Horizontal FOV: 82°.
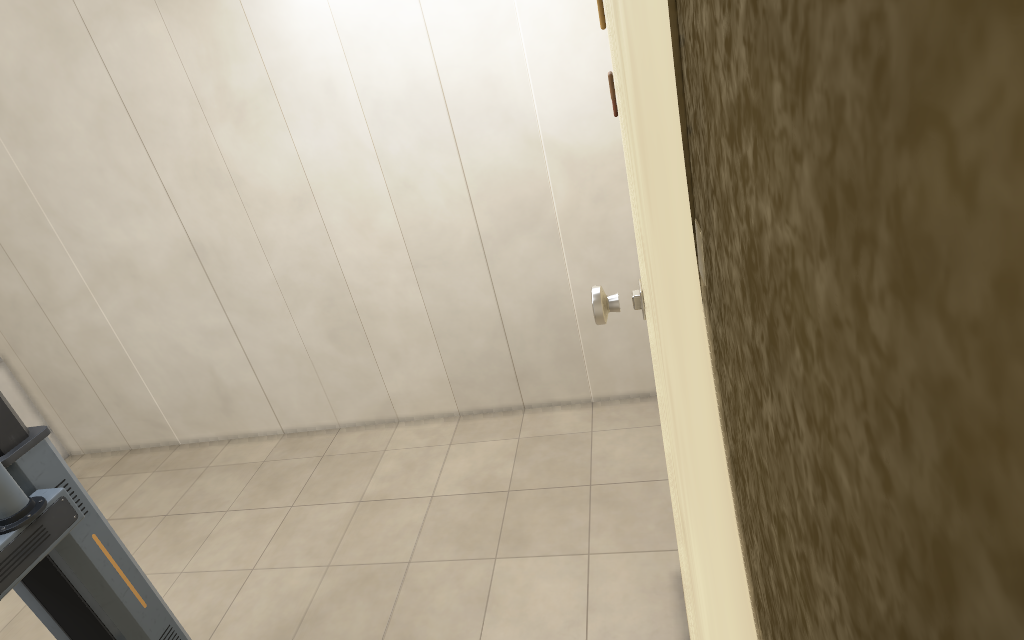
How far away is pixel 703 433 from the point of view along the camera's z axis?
0.087 feet

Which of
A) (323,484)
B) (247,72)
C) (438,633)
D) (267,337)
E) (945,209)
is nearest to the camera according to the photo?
(945,209)

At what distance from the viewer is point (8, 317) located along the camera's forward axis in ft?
9.028

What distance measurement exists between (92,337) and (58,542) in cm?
199.0

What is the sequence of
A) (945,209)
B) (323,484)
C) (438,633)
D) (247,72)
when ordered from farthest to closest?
1. (323,484)
2. (247,72)
3. (438,633)
4. (945,209)

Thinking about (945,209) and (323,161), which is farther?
(323,161)

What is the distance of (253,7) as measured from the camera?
197.1 cm

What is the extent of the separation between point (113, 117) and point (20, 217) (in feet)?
2.332

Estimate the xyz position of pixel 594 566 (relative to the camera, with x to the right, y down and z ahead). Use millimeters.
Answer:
(250, 747, 1787)

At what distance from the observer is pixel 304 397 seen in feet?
8.979

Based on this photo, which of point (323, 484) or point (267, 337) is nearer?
point (323, 484)

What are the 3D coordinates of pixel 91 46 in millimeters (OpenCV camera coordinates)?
(-1502, -977, 2105)

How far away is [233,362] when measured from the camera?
2.696 meters

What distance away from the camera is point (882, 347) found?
33.2cm

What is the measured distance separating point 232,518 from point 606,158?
2018 mm

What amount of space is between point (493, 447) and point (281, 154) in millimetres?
1398

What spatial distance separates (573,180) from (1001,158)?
1943mm

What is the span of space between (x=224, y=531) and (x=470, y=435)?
1.029 metres

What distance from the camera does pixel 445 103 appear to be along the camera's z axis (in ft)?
6.668

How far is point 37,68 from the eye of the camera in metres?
2.170

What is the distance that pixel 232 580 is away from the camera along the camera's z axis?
2.069 meters

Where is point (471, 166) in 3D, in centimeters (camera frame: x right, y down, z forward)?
(-14.6, -55.3, 212.3)

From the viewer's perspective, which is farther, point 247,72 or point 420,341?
point 420,341
